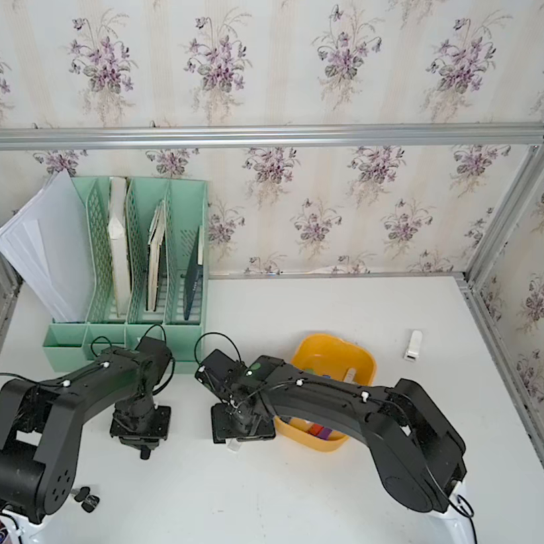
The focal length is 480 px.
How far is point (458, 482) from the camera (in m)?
0.575
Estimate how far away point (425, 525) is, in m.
0.597
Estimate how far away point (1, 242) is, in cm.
89.7
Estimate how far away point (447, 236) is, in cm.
119.7
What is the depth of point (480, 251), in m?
1.216
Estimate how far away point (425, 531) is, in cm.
60.9
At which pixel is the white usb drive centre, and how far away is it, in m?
(220, 458), 0.924 m
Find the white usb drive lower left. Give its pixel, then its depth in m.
(137, 503), 0.871 m
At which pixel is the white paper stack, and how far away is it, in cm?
(50, 242), 96.5 cm
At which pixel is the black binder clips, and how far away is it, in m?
(90, 504), 0.858 m
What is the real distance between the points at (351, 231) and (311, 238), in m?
0.099
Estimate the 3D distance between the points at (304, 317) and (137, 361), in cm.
55.0
